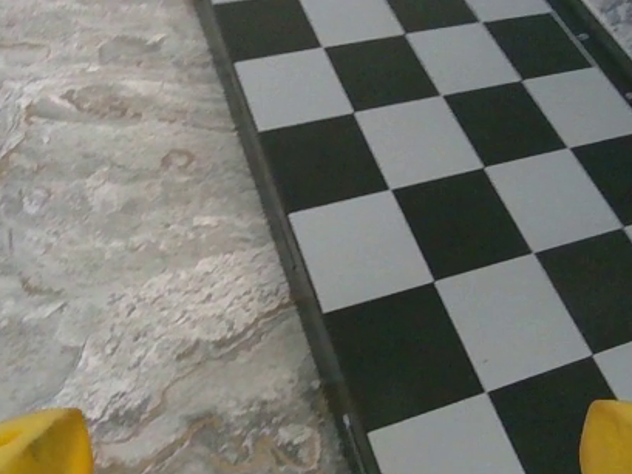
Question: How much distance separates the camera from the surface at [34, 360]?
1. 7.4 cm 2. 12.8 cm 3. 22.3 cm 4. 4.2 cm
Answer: 3

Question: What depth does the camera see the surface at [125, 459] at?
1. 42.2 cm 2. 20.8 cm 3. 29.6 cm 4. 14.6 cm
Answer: 2

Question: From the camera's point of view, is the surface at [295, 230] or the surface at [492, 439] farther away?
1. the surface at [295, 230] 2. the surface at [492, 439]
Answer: 1

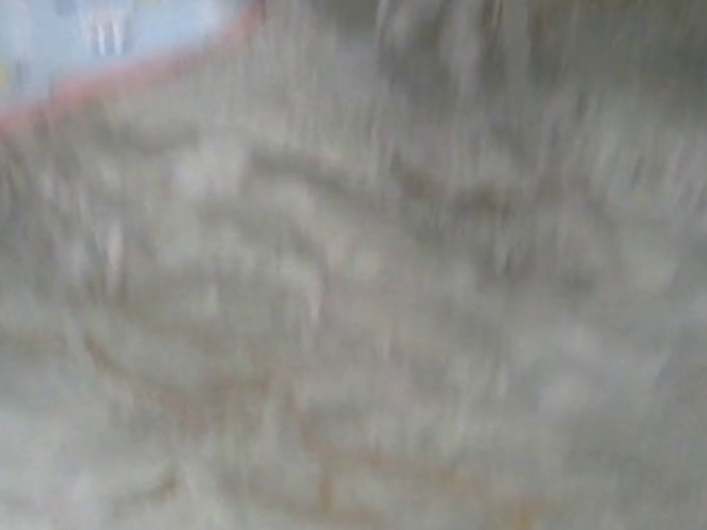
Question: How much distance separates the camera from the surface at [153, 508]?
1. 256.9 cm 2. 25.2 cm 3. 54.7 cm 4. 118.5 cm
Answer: 2

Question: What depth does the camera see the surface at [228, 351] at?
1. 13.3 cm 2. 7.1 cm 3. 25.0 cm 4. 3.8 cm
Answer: 3

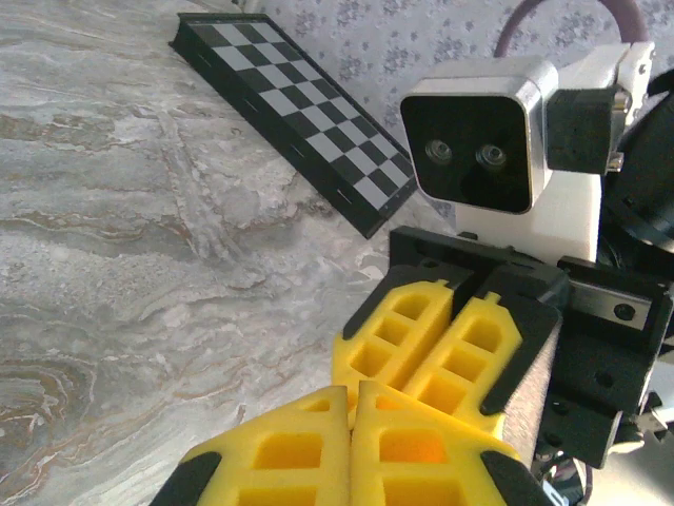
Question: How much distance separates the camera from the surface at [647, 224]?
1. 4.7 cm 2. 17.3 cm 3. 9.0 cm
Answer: 2

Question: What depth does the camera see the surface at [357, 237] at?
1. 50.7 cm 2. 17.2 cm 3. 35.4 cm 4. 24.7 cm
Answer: 1

